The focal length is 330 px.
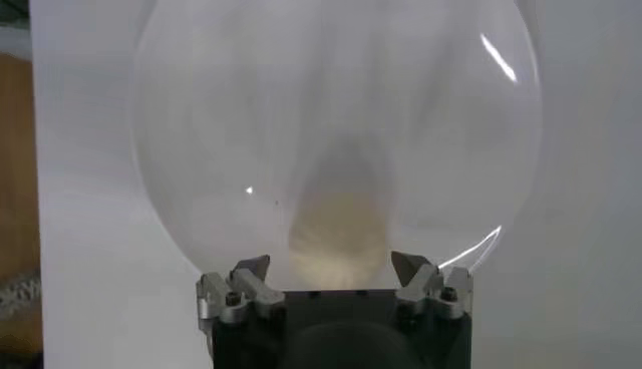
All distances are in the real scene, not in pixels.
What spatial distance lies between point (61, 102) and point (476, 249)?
36.6cm

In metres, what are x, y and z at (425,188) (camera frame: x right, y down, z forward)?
(0.090, -0.002, 0.289)

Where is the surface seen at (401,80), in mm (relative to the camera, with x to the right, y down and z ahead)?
(65, -91, 272)

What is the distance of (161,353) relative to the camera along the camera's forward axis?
289 mm

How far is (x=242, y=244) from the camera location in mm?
280

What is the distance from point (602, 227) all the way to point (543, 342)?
127 mm

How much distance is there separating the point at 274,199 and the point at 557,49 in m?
0.28

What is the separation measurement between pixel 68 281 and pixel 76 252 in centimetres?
2.6

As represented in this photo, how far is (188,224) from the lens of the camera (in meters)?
0.27

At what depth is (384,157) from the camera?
0.28m

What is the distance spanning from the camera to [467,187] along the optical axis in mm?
290

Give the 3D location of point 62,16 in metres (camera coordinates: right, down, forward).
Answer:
(-0.196, -0.131, 0.246)

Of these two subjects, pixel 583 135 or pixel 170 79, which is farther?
pixel 583 135

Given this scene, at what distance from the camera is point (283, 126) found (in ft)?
0.89

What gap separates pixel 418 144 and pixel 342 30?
11.2 cm

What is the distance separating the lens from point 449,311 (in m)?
0.15

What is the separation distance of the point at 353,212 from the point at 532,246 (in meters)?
0.18

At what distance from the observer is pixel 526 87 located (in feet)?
0.87

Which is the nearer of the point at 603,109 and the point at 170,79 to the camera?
the point at 170,79

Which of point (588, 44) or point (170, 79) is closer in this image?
point (170, 79)

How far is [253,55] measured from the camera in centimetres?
25.7
